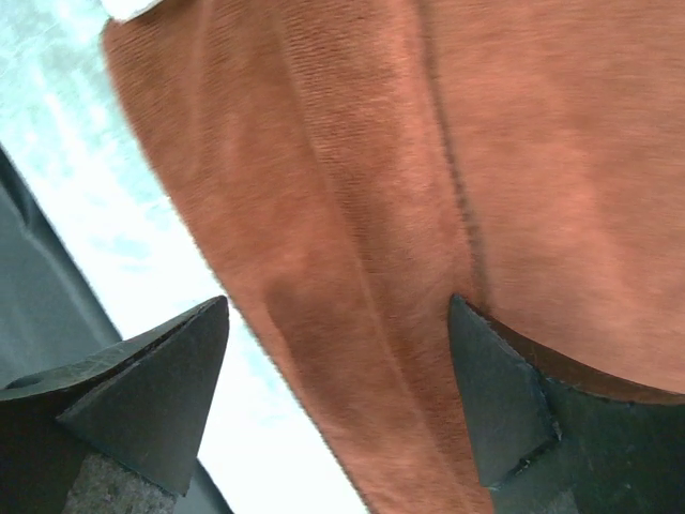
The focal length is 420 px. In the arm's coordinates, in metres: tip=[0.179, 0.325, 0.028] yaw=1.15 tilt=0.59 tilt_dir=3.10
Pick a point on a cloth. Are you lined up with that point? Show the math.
Cloth: at (365, 160)
Going straight down, the gripper lands at: (344, 294)
Error right in the picture ≈ 0.008 m
Error up in the picture ≈ 0.051 m
Picture right, in the arm's axes = (cos(yaw), sin(yaw)) = (cos(1.15), sin(1.15)) = (0.408, 0.913)
Picture up, in the arm's axes = (-sin(yaw), cos(yaw)) = (-0.913, 0.408)
Move = error right · picture right + error up · picture up = 0.008 · (0.408, 0.913) + 0.051 · (-0.913, 0.408) = (-0.043, 0.028) m
Goal = tip + move = (0.179, 0.325) + (-0.043, 0.028) = (0.136, 0.353) m
Length of the move = √((-0.043)² + 0.028²) = 0.051 m
Lined up (within 0.02 m)? 0.051 ≥ 0.02, so no
